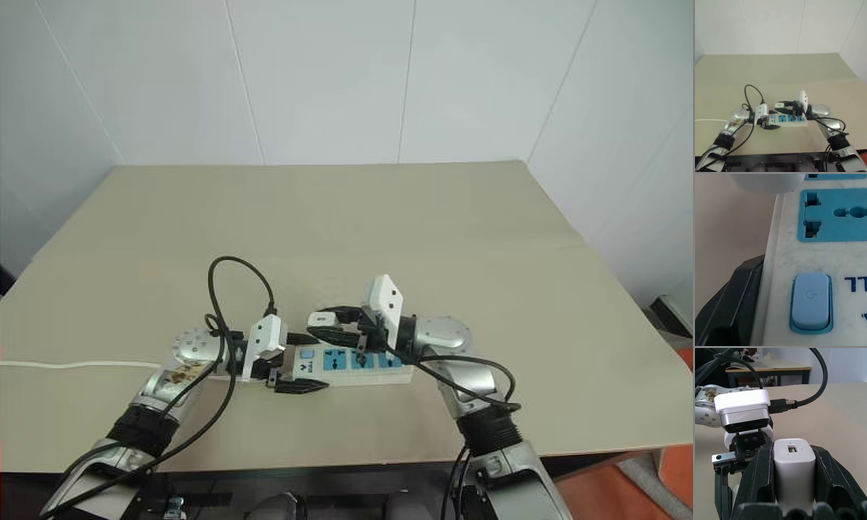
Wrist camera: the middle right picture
Need to know how long the switch @ <811, 303> is before moving on. Report lengths in cm. Use a full sentence.
=> The span of the switch @ <811, 303> along its longest direction is 1.7 cm.
How wide should I open the fingers to get around the switch @ <811, 303> (cm)? Tell me briefly.
=> Edge to edge, the switch @ <811, 303> spans 1.1 cm.
Please estimate how far the strip @ <840, 249> lies from the blue socket @ <840, 214>. Report lengths in cm. Use a full sentence.
=> In the real scene, the strip @ <840, 249> and the blue socket @ <840, 214> are separated by 2.2 cm, point to point.
The switch @ <811, 303> or the blue socket @ <840, 214>: which one is nearer the camera? Use a full sentence.
=> The nearer to the camera, of the switch @ <811, 303> and the blue socket @ <840, 214>, is the switch.
